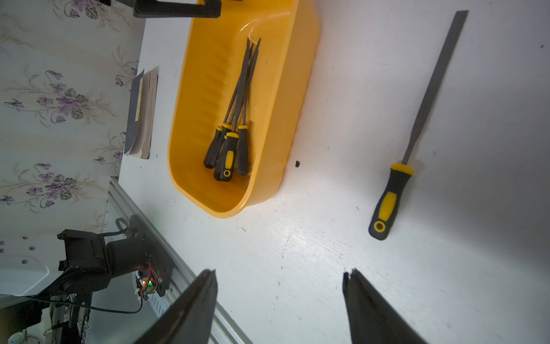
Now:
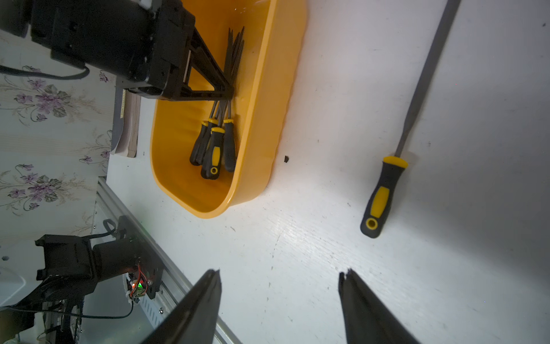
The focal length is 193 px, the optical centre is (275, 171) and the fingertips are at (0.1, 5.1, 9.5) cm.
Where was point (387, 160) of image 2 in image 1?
[394, 167]
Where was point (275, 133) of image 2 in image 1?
[287, 139]
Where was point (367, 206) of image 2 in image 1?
[375, 210]
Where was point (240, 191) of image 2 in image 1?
[254, 194]
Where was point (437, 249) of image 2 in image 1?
[442, 251]
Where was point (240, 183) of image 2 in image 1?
[255, 187]
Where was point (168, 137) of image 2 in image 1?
[184, 140]
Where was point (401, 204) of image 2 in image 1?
[407, 208]
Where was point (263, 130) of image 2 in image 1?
[278, 137]
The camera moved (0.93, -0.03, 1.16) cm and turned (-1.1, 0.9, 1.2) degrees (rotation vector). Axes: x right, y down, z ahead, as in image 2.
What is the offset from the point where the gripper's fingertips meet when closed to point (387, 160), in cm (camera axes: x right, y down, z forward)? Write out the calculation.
In image 1: (394, 167)
Lens distortion: small
Without the rotation = (394, 167) rotated by (1.1, -0.9, -1.2) degrees = (390, 161)
Parallax in x = 390 - 387 = 3 px, too small to triangulate
Depth ≈ 14.5 cm
Right of the camera = (x - centre x) × depth / focal length = (387 - 275) × 14.5 / 193 = 8.4 cm
Down from the camera = (y - centre y) × depth / focal length = (160 - 171) × 14.5 / 193 = -0.8 cm
Offset = (right, down, depth) - fingertips = (8.4, -0.8, 14.5) - (0.1, 5.1, 9.5) = (8.3, -5.9, 5.0) cm
Would the fingertips close on that exact spot? no
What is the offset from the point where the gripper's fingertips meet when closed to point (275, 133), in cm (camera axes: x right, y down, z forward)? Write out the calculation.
In image 1: (287, 139)
Lens distortion: small
Without the rotation = (287, 139) rotated by (1.1, -0.9, -1.2) degrees = (283, 135)
Parallax in x = 283 - 275 = 8 px, too small to triangulate
Depth ≈ 19.5 cm
Right of the camera ≈ 0.0 cm
Down from the camera ≈ -3.5 cm
Offset = (right, down, depth) - fingertips = (0.0, -3.5, 19.5) - (0.1, 5.1, 9.5) = (-0.1, -8.6, 10.0) cm
Would the fingertips close on that exact spot? no
